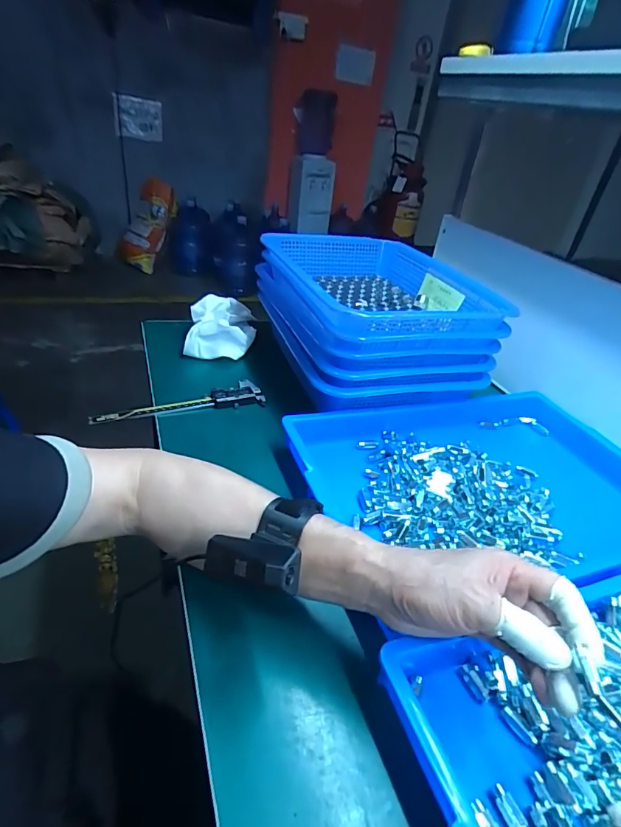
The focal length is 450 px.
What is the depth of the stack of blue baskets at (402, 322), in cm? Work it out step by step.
Opposite edges: (266, 312), (517, 312)
Physical span ~ 39.1 cm
Span in the image = 517 - 266 = 251 px
Depth = focal length * physical span / span in the image = 450 * 39.1 / 251 = 70.1 cm
